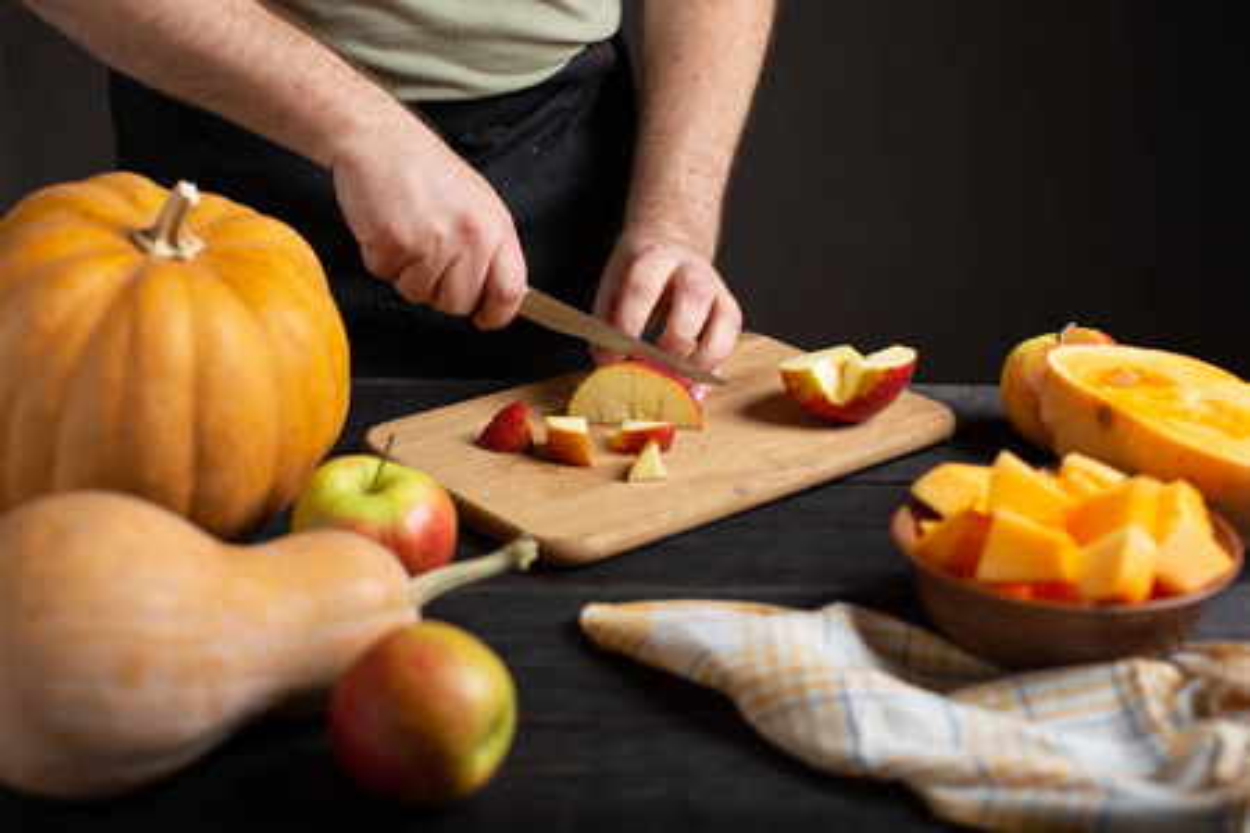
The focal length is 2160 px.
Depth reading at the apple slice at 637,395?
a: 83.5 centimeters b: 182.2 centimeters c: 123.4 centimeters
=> c: 123.4 centimeters
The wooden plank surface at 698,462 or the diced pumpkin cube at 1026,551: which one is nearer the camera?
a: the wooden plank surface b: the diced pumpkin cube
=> b: the diced pumpkin cube
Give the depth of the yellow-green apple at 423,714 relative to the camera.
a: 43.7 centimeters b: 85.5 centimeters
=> b: 85.5 centimeters
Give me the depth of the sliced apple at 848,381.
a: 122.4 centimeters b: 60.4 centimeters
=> a: 122.4 centimeters
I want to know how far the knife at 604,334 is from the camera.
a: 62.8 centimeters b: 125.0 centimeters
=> b: 125.0 centimeters
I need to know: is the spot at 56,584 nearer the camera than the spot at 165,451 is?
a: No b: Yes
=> b: Yes
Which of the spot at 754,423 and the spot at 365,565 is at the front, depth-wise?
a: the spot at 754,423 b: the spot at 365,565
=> b: the spot at 365,565
